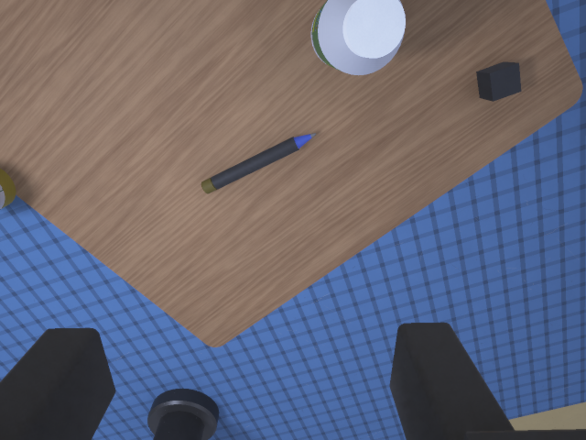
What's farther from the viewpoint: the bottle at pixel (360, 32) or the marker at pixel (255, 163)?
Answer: the marker
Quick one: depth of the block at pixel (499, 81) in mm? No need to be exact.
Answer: 286 mm
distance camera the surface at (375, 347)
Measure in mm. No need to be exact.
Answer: 440 mm
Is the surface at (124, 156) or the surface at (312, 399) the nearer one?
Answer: the surface at (124, 156)
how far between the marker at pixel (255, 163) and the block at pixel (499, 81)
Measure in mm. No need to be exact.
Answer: 211 mm
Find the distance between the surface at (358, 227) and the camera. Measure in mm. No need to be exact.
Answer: 367 mm
